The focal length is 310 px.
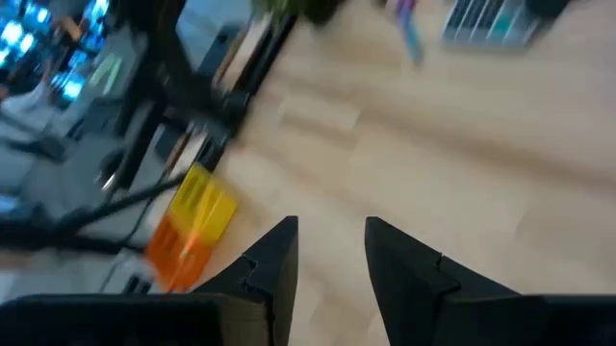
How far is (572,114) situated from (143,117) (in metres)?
1.015

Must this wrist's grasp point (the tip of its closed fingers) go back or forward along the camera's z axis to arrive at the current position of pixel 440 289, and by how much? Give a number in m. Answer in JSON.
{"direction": "back", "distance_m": 0.049}

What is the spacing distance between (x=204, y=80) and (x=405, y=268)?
651 mm

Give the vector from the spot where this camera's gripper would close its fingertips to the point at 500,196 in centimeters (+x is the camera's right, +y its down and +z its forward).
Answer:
(20.7, 0.5, 23.6)

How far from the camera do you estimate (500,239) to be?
331mm

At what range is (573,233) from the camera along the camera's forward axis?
0.296 metres

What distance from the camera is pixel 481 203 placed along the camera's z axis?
0.355m

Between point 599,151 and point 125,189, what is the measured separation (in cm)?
107.0

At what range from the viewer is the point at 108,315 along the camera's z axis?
0.035 m

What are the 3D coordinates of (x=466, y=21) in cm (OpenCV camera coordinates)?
(22.2, -21.3, 42.7)

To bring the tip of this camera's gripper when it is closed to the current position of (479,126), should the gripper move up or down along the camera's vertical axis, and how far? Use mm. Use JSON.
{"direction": "up", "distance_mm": 79}

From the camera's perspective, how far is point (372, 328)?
385 mm

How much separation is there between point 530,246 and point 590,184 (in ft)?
0.268

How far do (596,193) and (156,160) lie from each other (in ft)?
3.461

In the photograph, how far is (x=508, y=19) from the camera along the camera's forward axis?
389 mm

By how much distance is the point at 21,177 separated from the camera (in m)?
4.244

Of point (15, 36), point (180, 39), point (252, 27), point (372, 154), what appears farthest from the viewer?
point (15, 36)

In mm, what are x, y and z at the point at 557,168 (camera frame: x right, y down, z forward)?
(262, -7, 320)

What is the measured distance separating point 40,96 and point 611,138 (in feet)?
13.645

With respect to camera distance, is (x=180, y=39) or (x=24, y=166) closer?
(x=180, y=39)

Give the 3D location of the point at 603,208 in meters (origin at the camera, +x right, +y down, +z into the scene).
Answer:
(0.279, 0.031, 0.289)

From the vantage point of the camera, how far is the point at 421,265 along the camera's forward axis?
0.070 metres

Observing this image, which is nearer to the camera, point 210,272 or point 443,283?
point 443,283

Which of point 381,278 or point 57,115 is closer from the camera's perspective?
point 381,278

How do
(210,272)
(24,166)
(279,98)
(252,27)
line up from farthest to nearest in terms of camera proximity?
1. (24,166)
2. (252,27)
3. (279,98)
4. (210,272)

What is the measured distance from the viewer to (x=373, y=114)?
492 mm

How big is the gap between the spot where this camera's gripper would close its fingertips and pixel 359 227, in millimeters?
345
